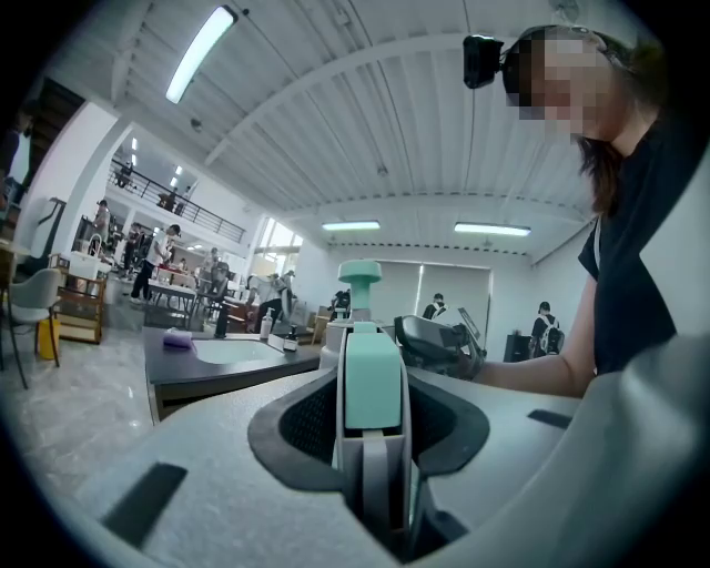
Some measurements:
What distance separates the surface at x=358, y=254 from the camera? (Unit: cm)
About 497.4 centimeters
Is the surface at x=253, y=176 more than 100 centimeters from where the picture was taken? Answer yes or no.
Yes
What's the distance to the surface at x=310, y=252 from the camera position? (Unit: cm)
About 560.4 centimeters
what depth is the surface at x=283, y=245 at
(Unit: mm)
About 5528 millimeters
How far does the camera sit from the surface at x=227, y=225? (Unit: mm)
About 5951 millimeters
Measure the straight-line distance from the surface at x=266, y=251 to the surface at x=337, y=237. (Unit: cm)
About 298.6 centimeters
